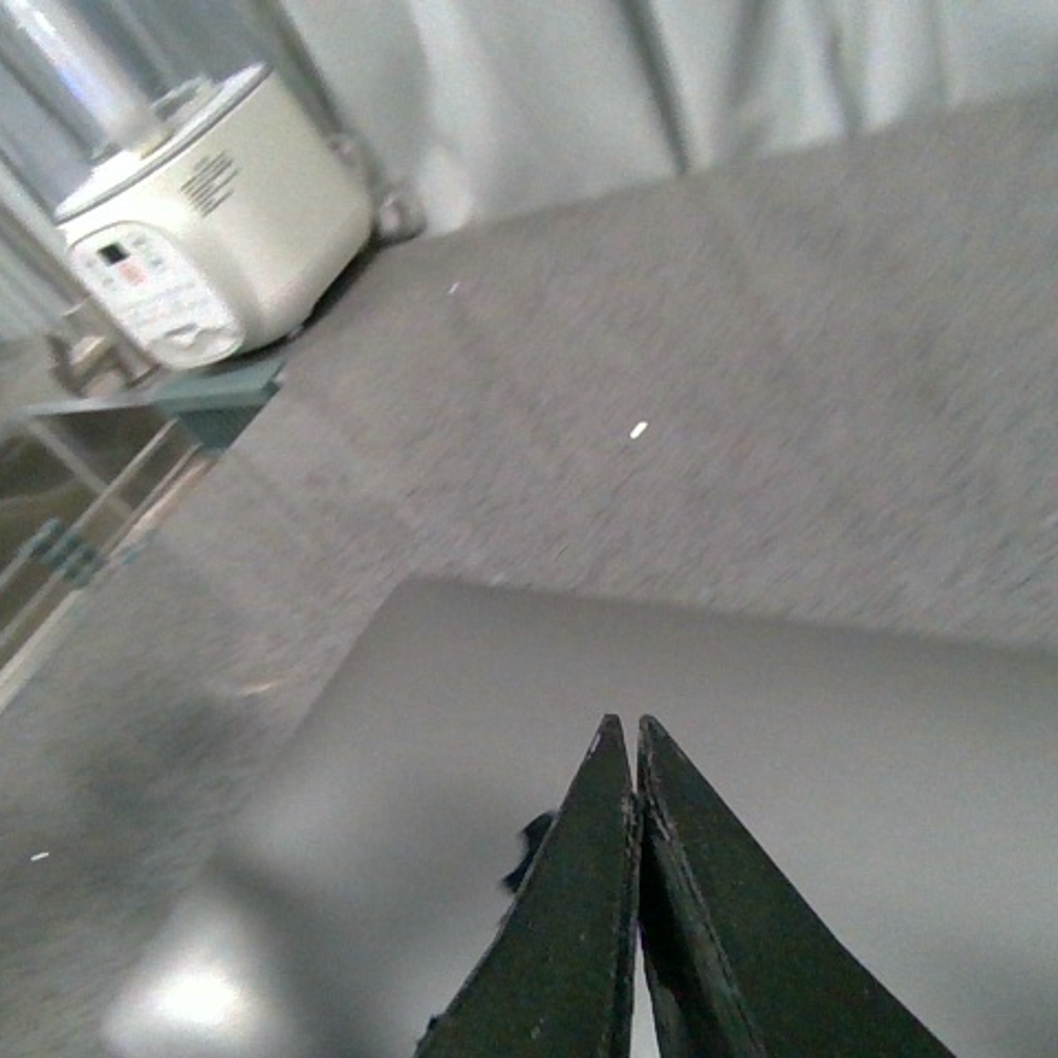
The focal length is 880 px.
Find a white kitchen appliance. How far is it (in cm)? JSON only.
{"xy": [208, 210], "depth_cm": 67.6}
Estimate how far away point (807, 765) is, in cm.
25.7
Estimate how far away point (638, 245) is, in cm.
57.1
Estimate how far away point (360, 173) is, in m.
0.807
